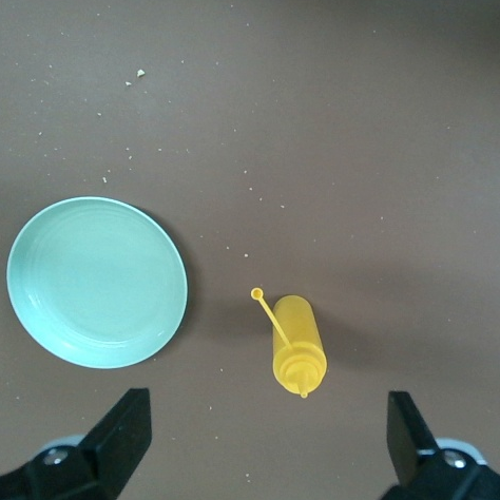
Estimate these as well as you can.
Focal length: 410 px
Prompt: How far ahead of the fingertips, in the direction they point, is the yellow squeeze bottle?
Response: 17.6 cm from the fingertips.

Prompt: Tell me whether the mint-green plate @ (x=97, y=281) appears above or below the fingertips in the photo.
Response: The mint-green plate @ (x=97, y=281) appears above the fingertips in the photo.

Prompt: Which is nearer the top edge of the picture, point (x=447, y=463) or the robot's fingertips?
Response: The robot's fingertips are closer to the top edge than point (x=447, y=463).

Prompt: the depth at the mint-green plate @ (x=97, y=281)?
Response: Estimated at 47.2 cm.

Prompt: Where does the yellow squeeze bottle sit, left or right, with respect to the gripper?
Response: My answer: right.

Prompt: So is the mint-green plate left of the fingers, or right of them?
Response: Going by the photo, left.

